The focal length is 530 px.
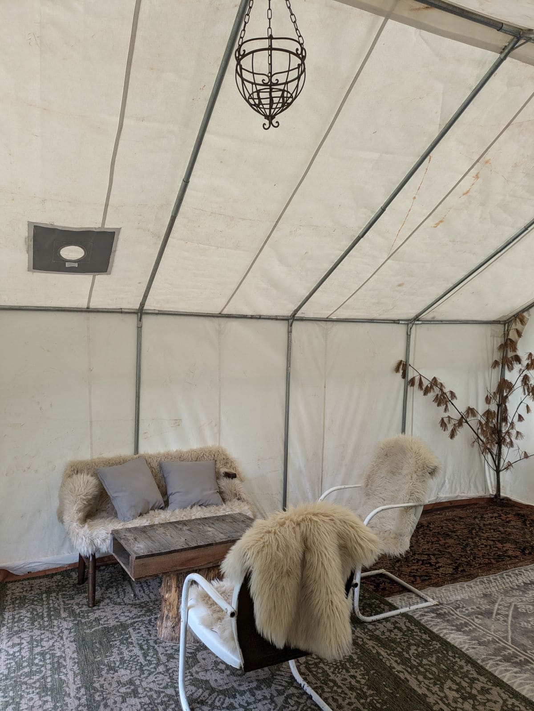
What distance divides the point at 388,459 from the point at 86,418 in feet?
7.38

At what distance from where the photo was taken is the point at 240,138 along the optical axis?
8.77 feet

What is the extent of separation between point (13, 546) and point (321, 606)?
8.83 feet

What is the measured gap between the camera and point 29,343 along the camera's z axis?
3.84 metres

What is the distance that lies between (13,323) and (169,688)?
256 cm

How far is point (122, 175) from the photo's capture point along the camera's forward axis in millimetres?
2707

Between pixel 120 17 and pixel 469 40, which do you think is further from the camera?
pixel 469 40

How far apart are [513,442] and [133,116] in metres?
5.12

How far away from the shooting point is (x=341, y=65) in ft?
8.03

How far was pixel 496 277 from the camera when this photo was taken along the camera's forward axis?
15.4 feet

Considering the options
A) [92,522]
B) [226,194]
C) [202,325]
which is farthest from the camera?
[202,325]

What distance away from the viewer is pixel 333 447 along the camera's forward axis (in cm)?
507

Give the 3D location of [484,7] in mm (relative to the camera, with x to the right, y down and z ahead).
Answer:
(857, -1368, 2104)

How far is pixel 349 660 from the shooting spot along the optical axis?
2871 millimetres

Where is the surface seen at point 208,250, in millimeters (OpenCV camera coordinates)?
(-379, -683, 3486)

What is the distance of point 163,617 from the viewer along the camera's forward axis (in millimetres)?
3039

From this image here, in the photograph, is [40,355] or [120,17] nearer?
[120,17]

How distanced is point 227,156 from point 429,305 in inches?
116

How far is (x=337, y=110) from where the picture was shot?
2662mm

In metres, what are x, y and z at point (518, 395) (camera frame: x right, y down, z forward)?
(2.72, 0.44, 5.78)

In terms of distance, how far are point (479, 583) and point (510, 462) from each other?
2.27m

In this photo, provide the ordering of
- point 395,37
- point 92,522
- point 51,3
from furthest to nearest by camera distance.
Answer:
point 92,522, point 395,37, point 51,3

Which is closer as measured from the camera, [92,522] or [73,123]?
[73,123]
